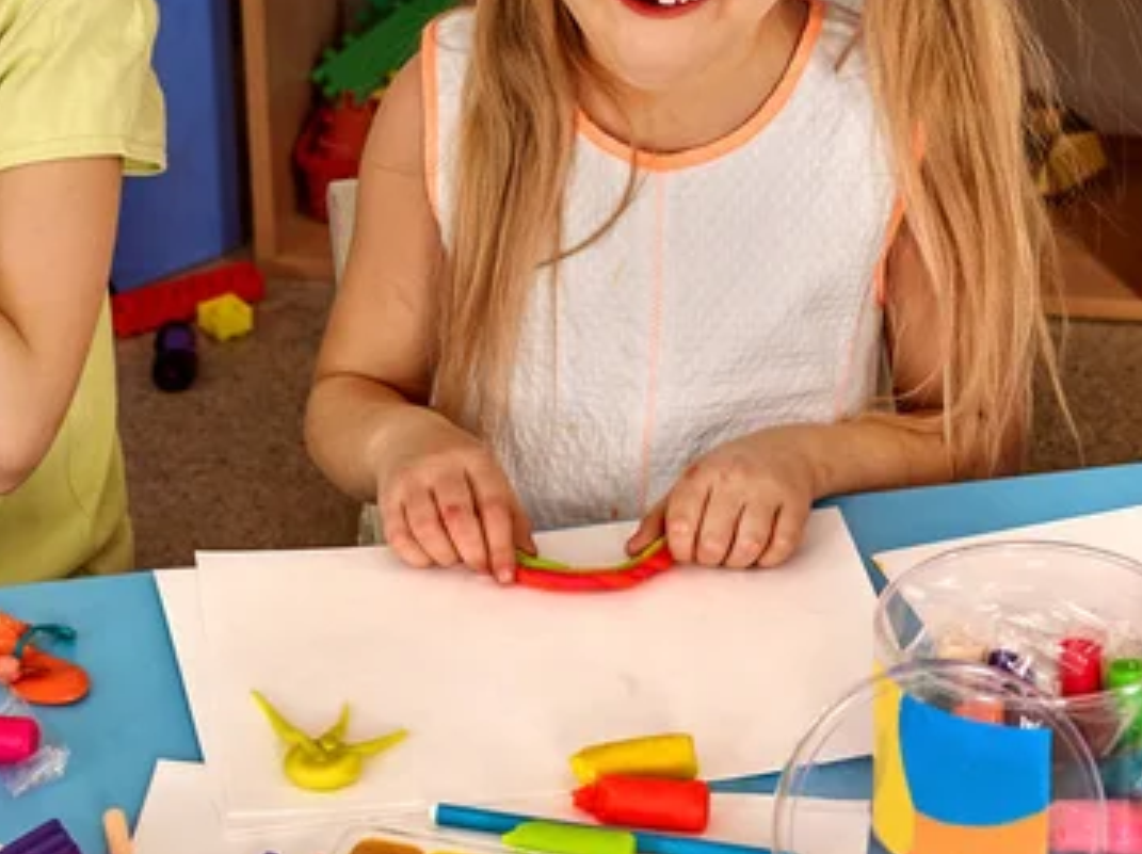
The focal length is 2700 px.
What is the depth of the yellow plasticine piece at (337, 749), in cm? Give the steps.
Opposite edges: (255, 705), (406, 730)
True size ≈ 6.0 cm
Apparent size = √((406 - 255)² + (730 - 705)²) = 153 px
Depth = focal length · true size / apparent size = 2700 · 6.0 / 153 = 105.9 cm
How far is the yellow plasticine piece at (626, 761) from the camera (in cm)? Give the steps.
Opposite edges: (569, 762), (697, 754)
True size ≈ 5.0 cm
Apparent size = √((697 - 569)² + (762 - 754)²) = 128 px
Depth = focal length · true size / apparent size = 2700 · 5.0 / 128 = 105.5 cm
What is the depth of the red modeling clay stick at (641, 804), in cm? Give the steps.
Opposite edges: (573, 798), (710, 807)
True size ≈ 5.2 cm
Apparent size = √((710 - 573)² + (807 - 798)²) = 137 px
Depth = focal length · true size / apparent size = 2700 · 5.2 / 137 = 102.5 cm
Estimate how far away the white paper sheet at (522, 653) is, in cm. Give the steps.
Opposite edges: (190, 696), (872, 645)
True size ≈ 28.4 cm
Apparent size = √((872 - 190)² + (696 - 645)²) = 684 px
Depth = focal length · true size / apparent size = 2700 · 28.4 / 684 = 112.1 cm
